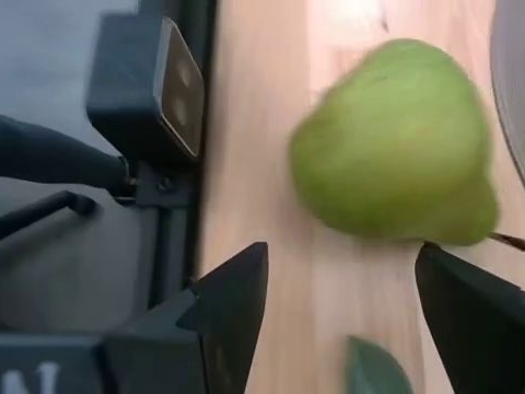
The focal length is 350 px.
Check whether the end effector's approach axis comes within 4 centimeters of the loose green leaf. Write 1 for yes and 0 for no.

0

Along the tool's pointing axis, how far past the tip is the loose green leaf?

The remaining forward travel before the fingers are even with the loose green leaf is 1.3 centimeters.

